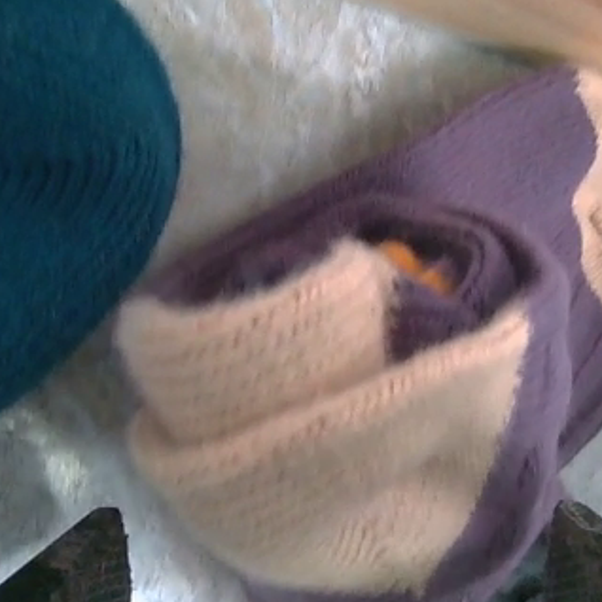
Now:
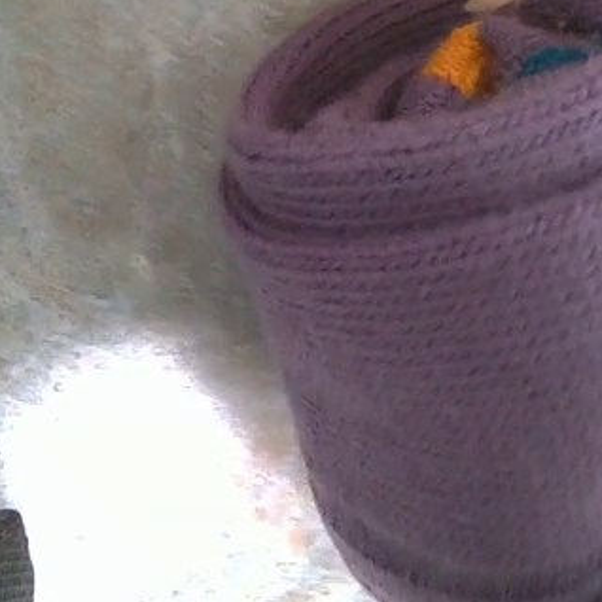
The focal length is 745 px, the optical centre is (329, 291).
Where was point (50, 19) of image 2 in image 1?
[199, 139]
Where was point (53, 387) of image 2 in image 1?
hidden
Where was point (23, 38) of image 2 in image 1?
hidden
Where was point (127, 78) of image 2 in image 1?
[244, 189]
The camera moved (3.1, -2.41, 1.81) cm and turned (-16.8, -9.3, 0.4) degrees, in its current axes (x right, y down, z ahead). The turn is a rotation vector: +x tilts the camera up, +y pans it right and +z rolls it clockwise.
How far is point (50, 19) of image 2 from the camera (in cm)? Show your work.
In image 1: (199, 139)
Lens distortion: small
With the camera's turn undone = (199, 139) rotated by (16.8, 9.3, -0.4) degrees = (313, -106)
Parallax in x = 313 - 50 = 263 px
Pixels from centre = 313 - 329 = -16 px
Depth = (focal length × move right - pixels from centre × move ahead) / parallax = (745 × 3.1 - (-16) × 1.81) / 263 = (2309.5 - (-28.96)) / 263 = 2338.46 / 263 = 8.9 cm
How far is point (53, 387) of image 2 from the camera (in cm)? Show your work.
In image 1: hidden, so can't triangulate
Estimated depth ≈ 10.2 cm
